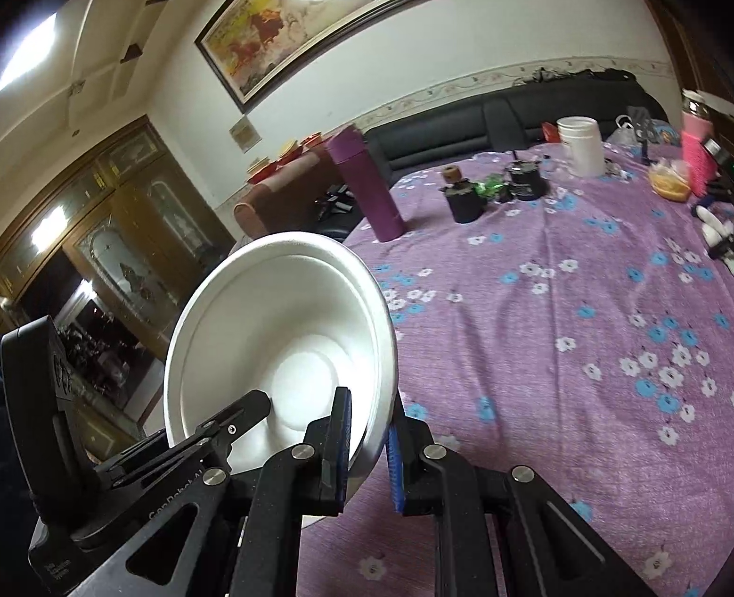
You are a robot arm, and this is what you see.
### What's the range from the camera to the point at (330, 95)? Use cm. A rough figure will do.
It's 167 cm away.

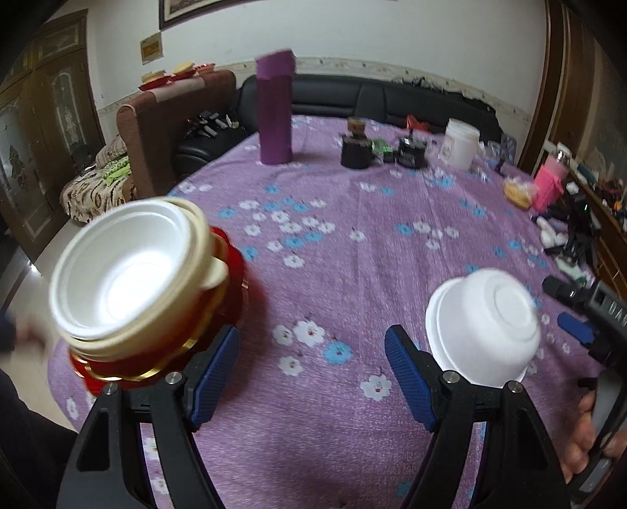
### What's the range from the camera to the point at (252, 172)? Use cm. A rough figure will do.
It's 39 cm away.

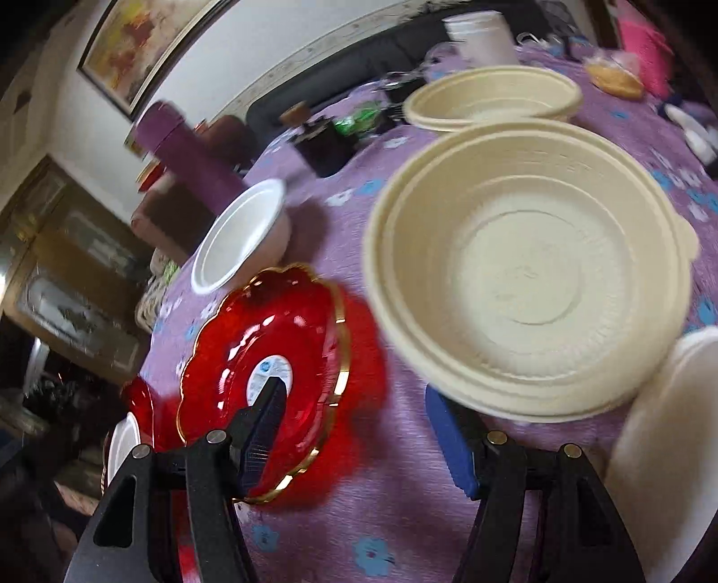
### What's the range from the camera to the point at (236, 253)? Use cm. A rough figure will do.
It's 28 cm away.

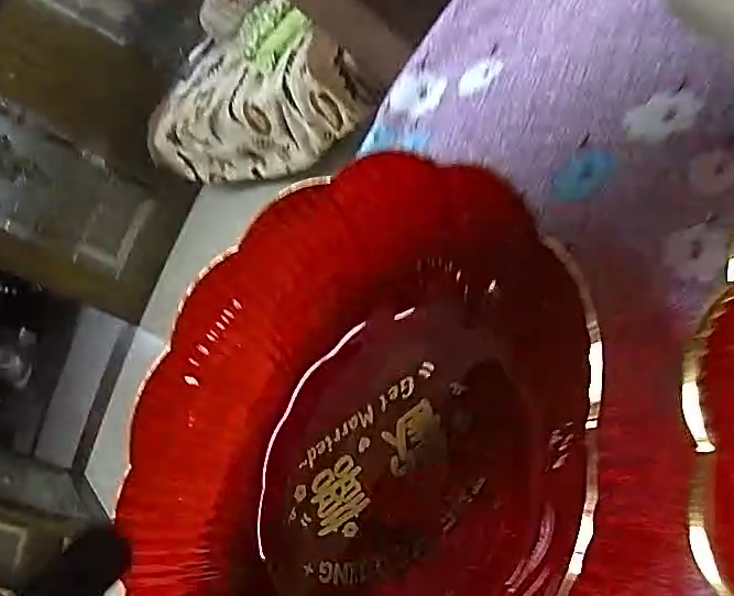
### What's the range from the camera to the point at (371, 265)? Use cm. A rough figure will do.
It's 24 cm away.

